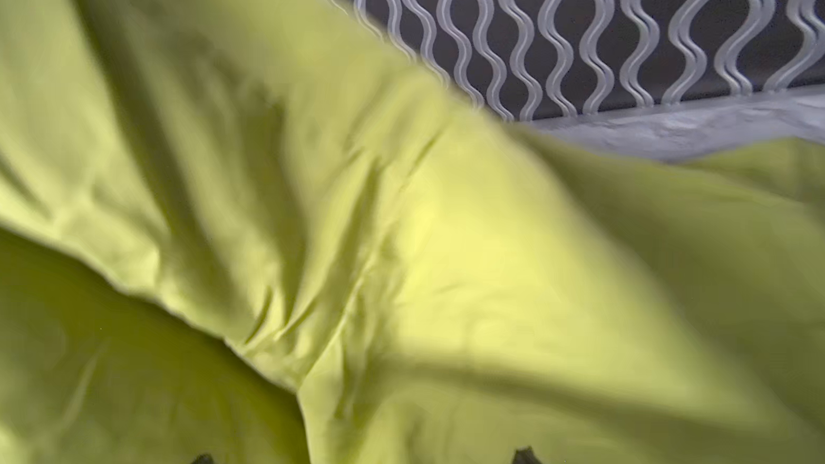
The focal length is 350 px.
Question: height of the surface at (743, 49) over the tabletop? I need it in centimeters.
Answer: ~2.8 cm

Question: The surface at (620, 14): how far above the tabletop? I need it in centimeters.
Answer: ~9.1 cm

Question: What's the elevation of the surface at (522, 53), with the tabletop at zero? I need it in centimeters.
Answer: ~7.8 cm

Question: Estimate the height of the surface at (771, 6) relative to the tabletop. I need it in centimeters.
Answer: ~6.3 cm

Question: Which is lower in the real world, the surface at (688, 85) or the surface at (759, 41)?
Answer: the surface at (688, 85)

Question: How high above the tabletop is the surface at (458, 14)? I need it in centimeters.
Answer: ~14.6 cm

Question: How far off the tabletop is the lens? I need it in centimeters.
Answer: ~33.7 cm

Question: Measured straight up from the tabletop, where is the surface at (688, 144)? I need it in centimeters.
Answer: ~0.0 cm

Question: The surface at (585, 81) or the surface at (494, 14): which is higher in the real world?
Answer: the surface at (494, 14)

